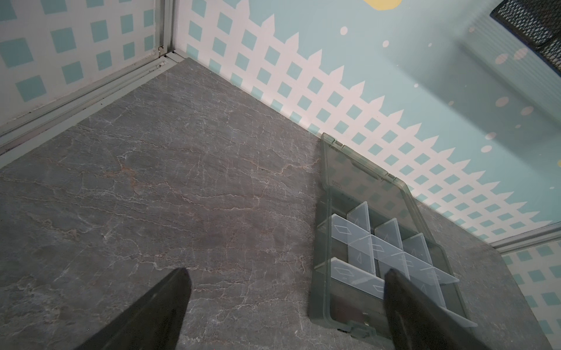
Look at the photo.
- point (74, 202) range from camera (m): 0.21
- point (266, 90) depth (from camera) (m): 0.51
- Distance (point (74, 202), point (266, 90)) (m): 0.42
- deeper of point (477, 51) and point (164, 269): point (477, 51)
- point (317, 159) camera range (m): 0.47
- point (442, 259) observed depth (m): 0.41
